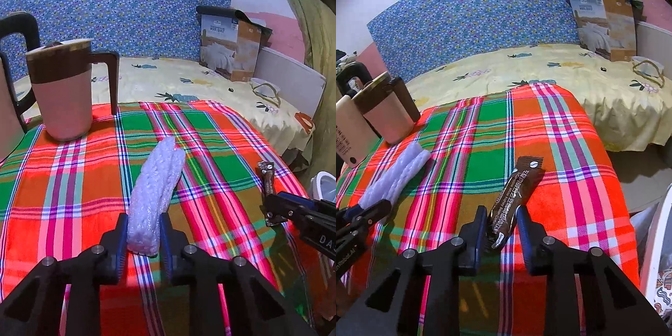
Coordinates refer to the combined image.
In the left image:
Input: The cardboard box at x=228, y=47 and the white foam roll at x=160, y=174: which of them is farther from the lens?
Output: The cardboard box
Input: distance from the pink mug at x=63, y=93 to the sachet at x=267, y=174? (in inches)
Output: Roughly 10.7 in
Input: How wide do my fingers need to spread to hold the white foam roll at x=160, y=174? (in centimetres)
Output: Roughly 3.4 cm
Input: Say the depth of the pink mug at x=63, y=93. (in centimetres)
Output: Roughly 16.3 cm
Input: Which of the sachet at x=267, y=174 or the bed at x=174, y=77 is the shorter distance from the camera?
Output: The sachet
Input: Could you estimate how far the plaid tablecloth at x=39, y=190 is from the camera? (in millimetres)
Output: Roughly 153 mm
